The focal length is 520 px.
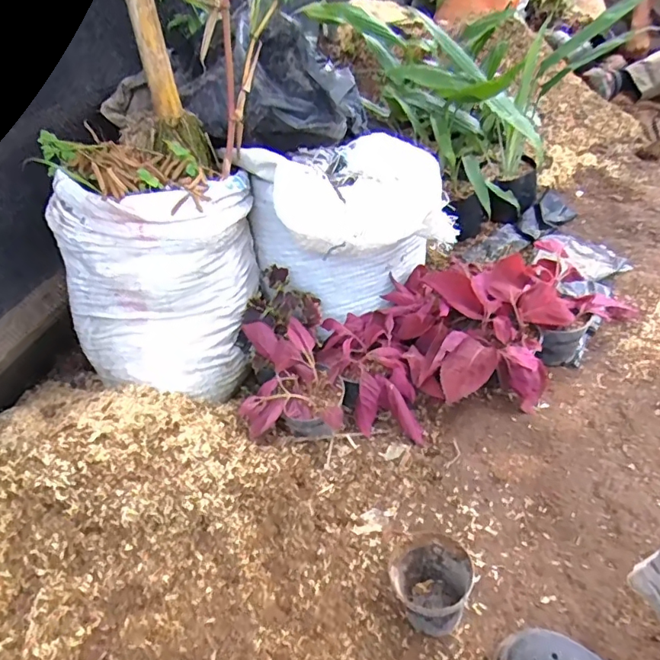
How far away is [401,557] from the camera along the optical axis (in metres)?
0.64

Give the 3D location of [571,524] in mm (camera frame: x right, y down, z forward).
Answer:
(334, 270, 723)

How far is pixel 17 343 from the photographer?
0.86 meters

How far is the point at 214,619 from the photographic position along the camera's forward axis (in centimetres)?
67.0

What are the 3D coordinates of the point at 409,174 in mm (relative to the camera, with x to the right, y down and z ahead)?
(135, -264, 887)

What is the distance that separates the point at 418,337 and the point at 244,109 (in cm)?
46.6

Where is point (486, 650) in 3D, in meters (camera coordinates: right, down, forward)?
(0.185, 0.379, 0.617)

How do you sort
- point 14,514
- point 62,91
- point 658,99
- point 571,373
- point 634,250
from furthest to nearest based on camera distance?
point 658,99
point 634,250
point 571,373
point 62,91
point 14,514

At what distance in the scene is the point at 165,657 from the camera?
0.63 m

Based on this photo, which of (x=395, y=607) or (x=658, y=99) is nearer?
(x=395, y=607)

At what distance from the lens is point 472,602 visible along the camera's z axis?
66.1 centimetres

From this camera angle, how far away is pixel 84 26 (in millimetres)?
914

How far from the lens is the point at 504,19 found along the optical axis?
1.62 m

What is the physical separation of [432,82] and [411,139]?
0.23m

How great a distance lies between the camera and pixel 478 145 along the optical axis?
1.30 m

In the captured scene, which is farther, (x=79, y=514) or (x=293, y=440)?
(x=293, y=440)

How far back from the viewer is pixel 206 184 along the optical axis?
754 mm

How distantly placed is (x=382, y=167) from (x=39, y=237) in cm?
58.3

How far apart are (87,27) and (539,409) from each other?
1032mm

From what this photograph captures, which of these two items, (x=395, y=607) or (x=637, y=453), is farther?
(x=637, y=453)

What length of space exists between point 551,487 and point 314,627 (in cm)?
39.4

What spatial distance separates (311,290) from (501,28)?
1223mm

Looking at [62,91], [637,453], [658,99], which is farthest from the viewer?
[658,99]
